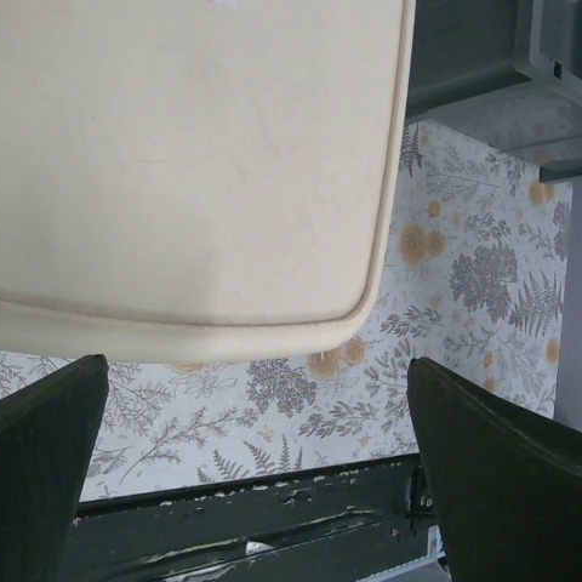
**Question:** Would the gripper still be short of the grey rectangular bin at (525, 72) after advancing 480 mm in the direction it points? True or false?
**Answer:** False.

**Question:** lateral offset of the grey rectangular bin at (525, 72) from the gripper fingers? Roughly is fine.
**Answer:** Right 0.21 m.

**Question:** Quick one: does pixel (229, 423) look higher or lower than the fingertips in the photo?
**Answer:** Lower.

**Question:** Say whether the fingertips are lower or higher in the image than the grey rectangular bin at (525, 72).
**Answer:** Lower.

